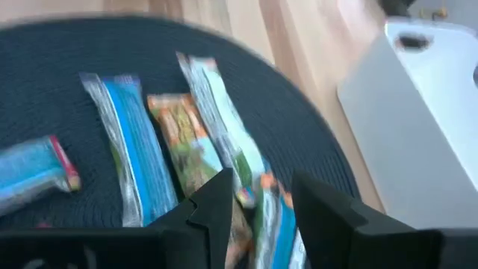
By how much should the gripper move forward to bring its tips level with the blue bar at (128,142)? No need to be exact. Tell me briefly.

Something like 6 centimetres.

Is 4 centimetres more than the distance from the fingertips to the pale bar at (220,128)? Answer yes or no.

no

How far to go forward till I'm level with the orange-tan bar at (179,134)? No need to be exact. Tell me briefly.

7 centimetres from the fingertips.

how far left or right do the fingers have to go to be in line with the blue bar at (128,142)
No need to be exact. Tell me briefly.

9 centimetres to the left, approximately.

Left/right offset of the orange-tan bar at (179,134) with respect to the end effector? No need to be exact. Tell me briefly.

Looks like 5 centimetres to the left.

